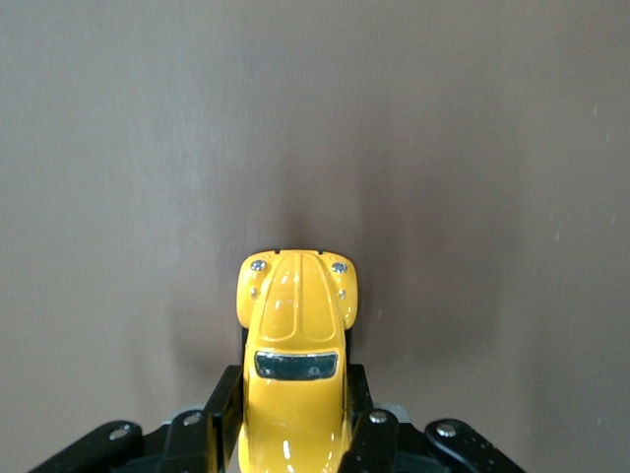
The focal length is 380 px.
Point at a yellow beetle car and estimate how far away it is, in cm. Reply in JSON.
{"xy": [296, 295], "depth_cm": 13.7}
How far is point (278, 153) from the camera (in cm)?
15.5
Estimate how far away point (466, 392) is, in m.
0.175
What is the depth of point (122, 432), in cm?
10.8
